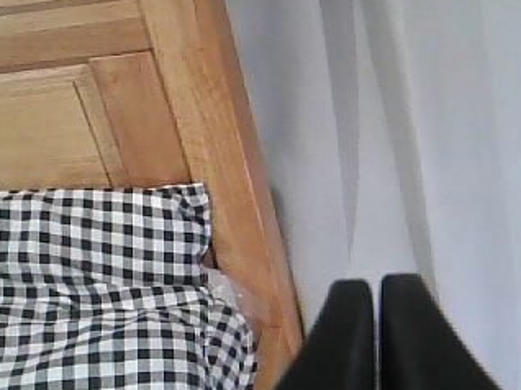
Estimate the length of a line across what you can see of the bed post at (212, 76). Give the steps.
True size ≈ 7.3 cm
Endpoints: (166, 88), (239, 70)
Apparent size = √((239 − 166)² + (88 − 70)²) = 75 px
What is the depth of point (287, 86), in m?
0.91
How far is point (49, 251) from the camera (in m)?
0.80
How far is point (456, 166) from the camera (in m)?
0.88
